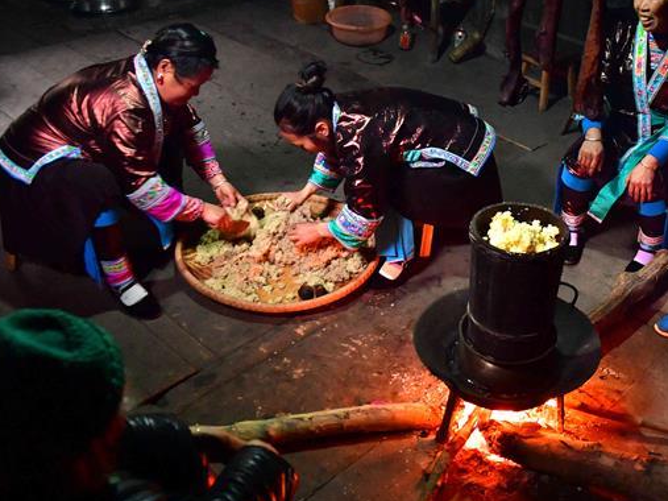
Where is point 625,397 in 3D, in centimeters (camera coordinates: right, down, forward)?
(153, 77, 398)

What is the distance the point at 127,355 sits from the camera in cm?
445

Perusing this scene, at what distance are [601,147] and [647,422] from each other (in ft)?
5.78

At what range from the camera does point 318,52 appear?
8490 mm

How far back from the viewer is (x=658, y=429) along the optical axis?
371 centimetres

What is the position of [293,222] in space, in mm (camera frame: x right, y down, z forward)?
(-251, -179, 5024)

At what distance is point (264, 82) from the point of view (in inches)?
308

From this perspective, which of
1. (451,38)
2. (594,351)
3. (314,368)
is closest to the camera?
(594,351)

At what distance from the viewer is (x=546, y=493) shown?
3.47 meters

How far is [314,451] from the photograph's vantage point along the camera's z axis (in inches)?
148

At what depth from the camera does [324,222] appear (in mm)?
4871

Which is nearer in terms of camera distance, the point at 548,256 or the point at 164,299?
the point at 548,256

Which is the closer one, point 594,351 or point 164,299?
point 594,351

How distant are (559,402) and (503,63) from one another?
521cm

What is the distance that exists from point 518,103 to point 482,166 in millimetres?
2905

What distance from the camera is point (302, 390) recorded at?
13.5 ft

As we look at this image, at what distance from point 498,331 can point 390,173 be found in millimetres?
1824

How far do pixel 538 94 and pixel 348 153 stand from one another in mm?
3696

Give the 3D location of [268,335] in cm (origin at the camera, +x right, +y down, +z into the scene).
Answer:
(-37, 48, 453)

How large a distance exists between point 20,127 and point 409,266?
2399 millimetres

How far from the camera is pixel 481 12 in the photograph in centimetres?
811

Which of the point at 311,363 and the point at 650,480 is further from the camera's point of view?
the point at 311,363

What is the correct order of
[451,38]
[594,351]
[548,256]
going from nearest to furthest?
1. [548,256]
2. [594,351]
3. [451,38]
